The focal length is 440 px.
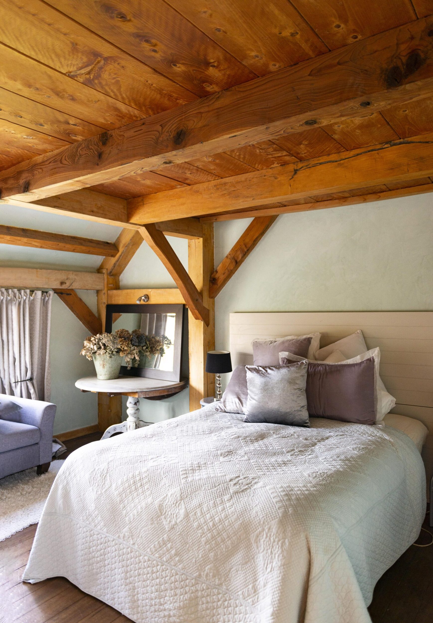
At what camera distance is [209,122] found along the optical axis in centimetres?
172

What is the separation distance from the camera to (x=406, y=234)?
10.5 feet

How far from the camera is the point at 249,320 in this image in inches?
155

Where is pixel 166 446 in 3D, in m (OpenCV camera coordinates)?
(-0.28, 0.75, 2.40)

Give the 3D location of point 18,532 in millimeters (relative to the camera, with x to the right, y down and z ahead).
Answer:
(-1264, 1410, 2771)

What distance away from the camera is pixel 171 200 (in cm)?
320

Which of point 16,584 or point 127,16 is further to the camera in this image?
point 16,584

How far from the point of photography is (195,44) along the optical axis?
4.53 ft

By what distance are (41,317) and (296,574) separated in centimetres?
367

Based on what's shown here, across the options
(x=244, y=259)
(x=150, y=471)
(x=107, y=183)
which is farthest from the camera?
(x=244, y=259)

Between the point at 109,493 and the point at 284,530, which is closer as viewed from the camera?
the point at 284,530

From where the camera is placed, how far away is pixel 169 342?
440 centimetres

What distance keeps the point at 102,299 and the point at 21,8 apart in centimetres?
391

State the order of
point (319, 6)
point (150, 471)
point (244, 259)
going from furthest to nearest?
point (244, 259), point (150, 471), point (319, 6)

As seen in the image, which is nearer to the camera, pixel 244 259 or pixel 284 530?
pixel 284 530

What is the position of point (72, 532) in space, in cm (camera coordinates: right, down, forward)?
(-74, 113, 223)

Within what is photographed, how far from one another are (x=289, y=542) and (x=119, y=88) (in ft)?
5.99

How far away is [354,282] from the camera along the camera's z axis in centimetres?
342

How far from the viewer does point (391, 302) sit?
3.26 metres

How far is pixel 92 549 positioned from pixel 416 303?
2.60m

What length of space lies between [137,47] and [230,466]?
178 centimetres

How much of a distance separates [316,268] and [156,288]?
1.78 metres

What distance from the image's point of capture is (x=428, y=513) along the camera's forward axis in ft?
9.56
